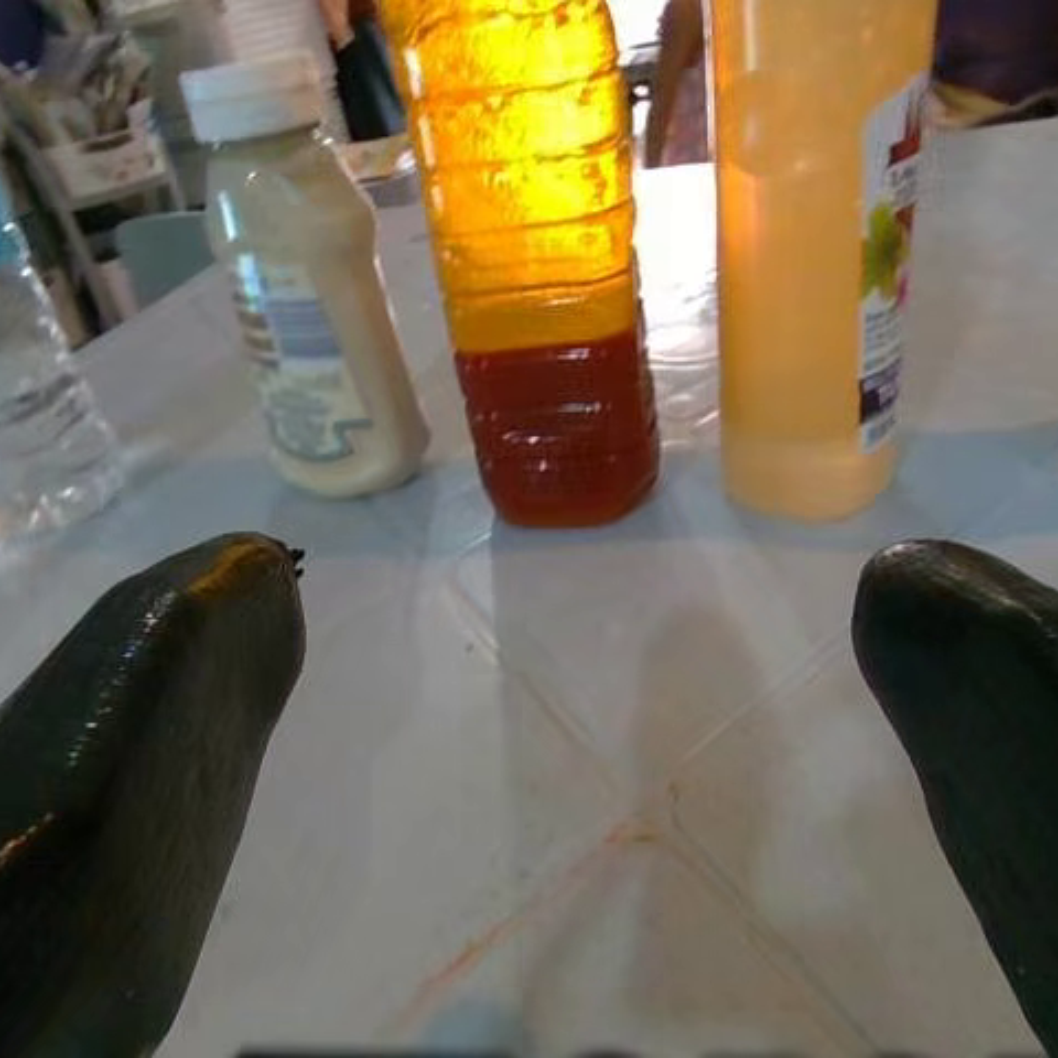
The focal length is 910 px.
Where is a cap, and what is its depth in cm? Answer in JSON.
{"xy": [241, 100], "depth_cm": 25.5}
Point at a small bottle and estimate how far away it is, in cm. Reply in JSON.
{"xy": [289, 221], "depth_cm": 27.0}
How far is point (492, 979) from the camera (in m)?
0.161
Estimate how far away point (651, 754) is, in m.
0.199
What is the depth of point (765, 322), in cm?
24.0
